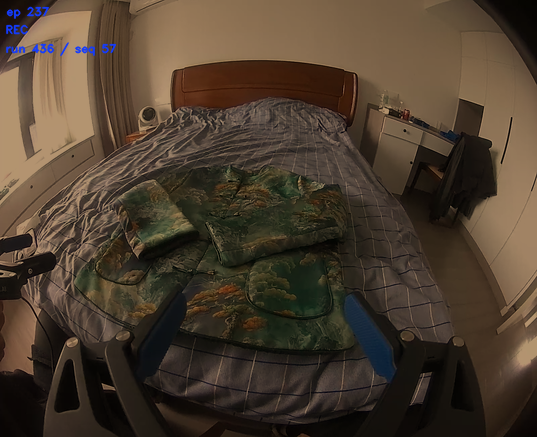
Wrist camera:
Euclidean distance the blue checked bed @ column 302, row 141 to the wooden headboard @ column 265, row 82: 96 centimeters
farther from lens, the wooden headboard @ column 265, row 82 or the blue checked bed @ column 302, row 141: the wooden headboard
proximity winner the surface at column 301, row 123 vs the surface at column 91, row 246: the surface at column 91, row 246
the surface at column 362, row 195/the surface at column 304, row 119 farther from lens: the surface at column 304, row 119
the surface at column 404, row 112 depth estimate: 139 centimeters
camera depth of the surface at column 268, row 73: 148 centimeters
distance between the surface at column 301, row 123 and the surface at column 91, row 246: 146 centimeters
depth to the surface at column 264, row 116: 139 centimeters
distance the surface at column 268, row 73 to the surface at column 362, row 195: 161 centimeters
